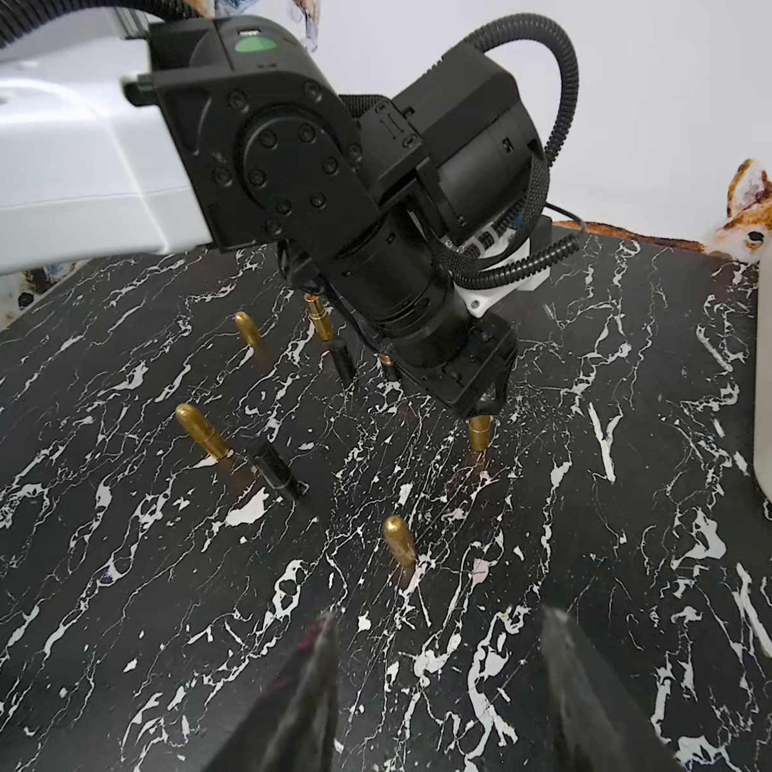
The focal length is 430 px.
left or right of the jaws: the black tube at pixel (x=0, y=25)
Left.
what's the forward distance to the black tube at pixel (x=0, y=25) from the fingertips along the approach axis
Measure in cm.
11.6 centimetres.
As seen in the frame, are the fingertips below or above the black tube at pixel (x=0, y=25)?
Below.
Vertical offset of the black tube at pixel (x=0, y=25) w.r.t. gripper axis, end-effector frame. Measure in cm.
12.5 centimetres up.
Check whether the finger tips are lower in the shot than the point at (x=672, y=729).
No.
